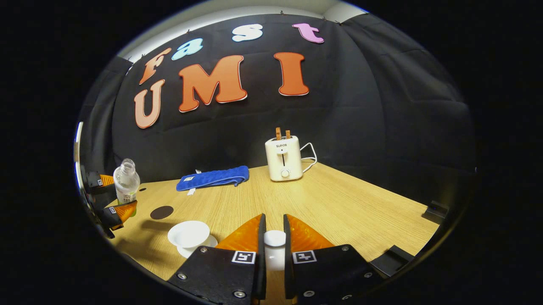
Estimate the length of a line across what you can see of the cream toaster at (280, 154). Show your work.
True size ≈ 12.3 cm
Edges: (266, 157), (300, 151)
Apparent size = √((300 - 266)² + (157 - 151)²) = 35 px
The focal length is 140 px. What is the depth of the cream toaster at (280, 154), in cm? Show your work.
Distance from the camera = focal length × true size / apparent size = 140 × 12.3 / 35 = 49.2 cm
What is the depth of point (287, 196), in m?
0.374
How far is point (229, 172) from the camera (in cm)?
62.1
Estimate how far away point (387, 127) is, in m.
0.526
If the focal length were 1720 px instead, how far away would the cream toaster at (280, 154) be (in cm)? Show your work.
Distance from the camera = focal length × true size / apparent size = 1720 × 12.3 / 35 = 604.5 cm
